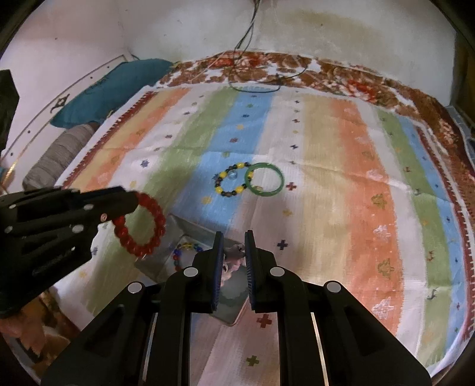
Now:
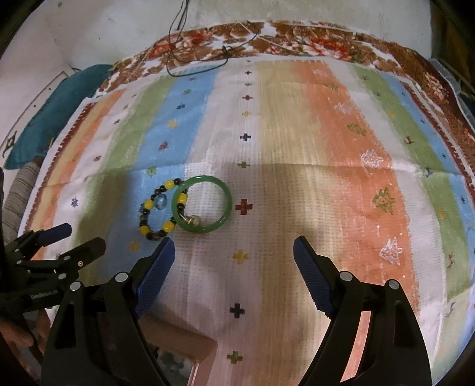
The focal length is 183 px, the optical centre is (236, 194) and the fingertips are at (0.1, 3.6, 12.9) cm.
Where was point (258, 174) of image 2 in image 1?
[301, 169]
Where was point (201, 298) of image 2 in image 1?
[259, 234]
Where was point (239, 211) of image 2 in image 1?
[287, 188]
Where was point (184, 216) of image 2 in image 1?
[251, 185]
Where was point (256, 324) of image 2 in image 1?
[294, 255]
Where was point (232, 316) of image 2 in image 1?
[278, 248]
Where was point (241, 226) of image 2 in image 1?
[288, 196]
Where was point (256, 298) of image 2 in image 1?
[295, 238]
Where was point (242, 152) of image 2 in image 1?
[292, 155]
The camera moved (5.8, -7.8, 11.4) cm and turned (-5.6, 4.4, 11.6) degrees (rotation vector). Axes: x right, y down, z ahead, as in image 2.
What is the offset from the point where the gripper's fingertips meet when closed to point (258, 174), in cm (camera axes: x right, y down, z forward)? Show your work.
Match in image 1: (301, 169)
Lens distortion: too large to triangulate
Estimated depth ≈ 22.9 cm
Right of the camera = (x - centre x) × depth / focal length = (258 - 236) × 22.9 / 183 = 2.8 cm
Down from the camera = (y - centre y) × depth / focal length = (174 - 194) × 22.9 / 183 = -2.5 cm
From the fingertips = (right, down, depth) - fingertips = (2.8, -2.5, 22.9) - (0.1, 3.6, 12.9) = (2.7, -6.1, 10.0) cm
Between the fingers? no
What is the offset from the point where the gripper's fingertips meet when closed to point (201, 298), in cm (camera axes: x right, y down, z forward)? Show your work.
Match in image 1: (259, 234)
Lens distortion: too large to triangulate
Estimated depth ≈ 16.6 cm
Right of the camera ≈ -3.7 cm
Down from the camera ≈ 10.9 cm
From the fingertips = (right, down, depth) - fingertips = (-3.7, 10.9, 16.6) - (0.1, 3.6, 12.9) = (-3.8, 7.3, 3.7) cm
Between the fingers? no
